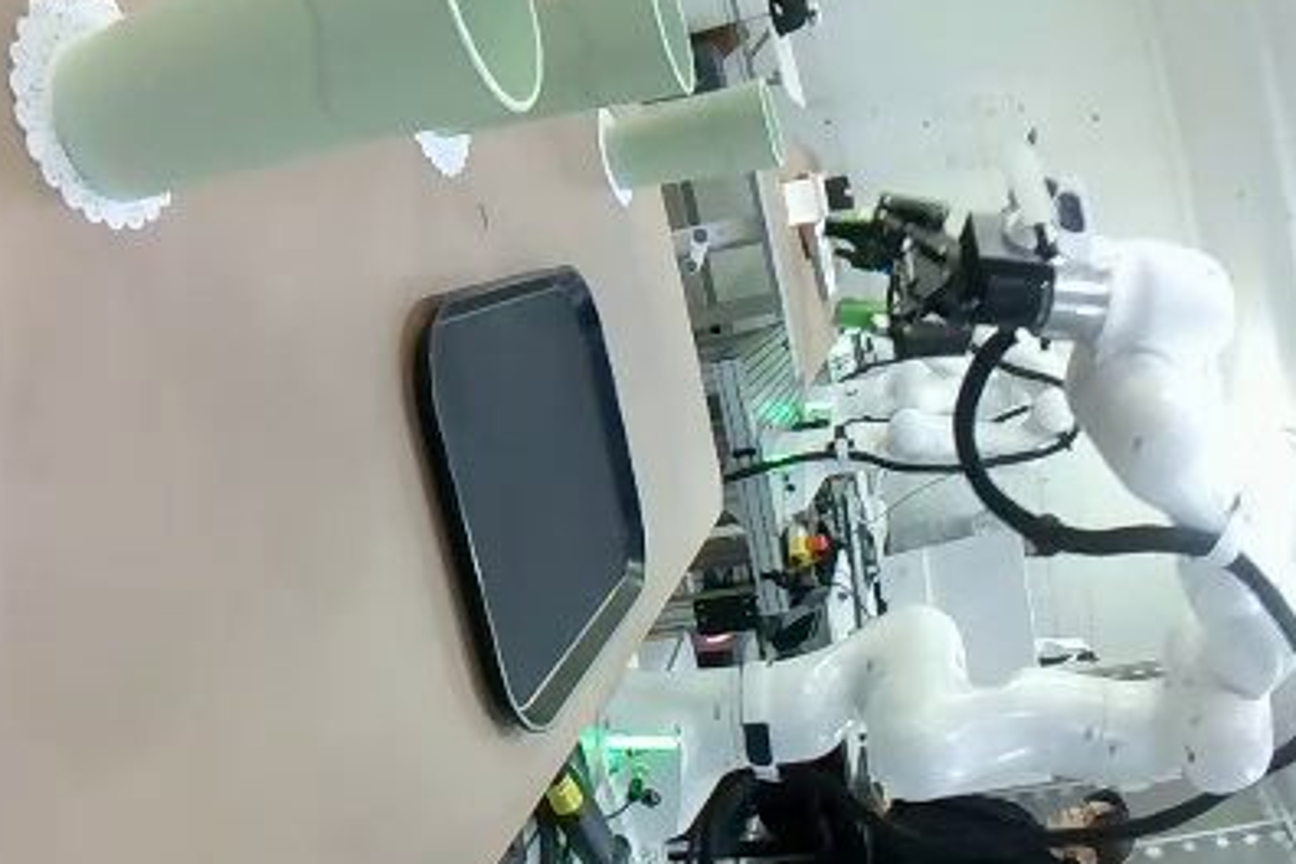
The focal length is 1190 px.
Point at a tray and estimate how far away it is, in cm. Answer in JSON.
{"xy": [515, 374], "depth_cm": 75.9}
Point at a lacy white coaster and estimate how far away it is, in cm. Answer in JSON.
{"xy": [57, 14], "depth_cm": 38.3}
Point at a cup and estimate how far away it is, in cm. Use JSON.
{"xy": [384, 21], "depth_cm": 32.7}
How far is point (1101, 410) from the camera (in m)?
0.842
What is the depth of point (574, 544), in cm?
82.3
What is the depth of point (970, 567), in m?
2.800
